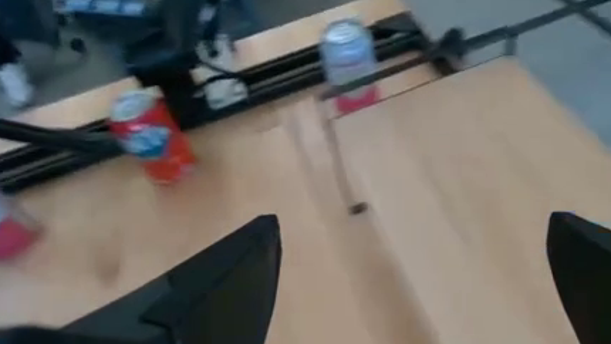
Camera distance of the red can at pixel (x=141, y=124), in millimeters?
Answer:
Its depth is about 538 millimeters.
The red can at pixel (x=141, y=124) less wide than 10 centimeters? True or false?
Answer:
True
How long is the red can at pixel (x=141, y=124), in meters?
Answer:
It comes to about 0.12 meters.
